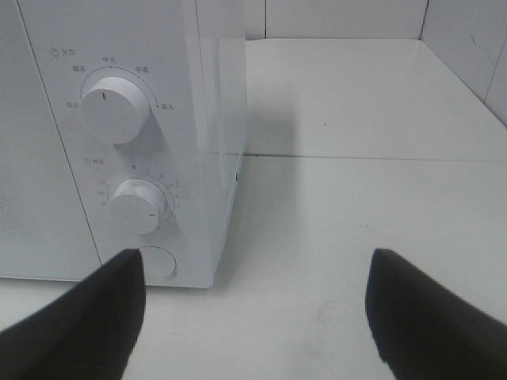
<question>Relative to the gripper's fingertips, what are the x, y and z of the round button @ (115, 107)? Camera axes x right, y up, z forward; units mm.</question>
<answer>(-81, 71, 112)</answer>
